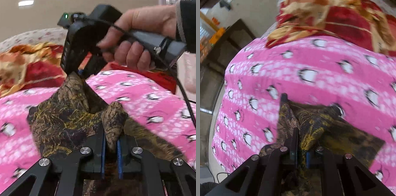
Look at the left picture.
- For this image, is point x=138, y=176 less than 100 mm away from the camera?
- yes
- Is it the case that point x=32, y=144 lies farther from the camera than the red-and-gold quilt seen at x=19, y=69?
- no
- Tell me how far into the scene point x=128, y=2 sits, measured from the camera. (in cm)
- around 140.3 cm
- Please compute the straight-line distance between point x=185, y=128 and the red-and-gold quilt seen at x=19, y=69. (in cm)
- around 81.8 cm
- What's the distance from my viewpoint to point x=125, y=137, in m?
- around 0.093 m
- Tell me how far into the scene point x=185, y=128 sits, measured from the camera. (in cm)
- around 31.4 cm
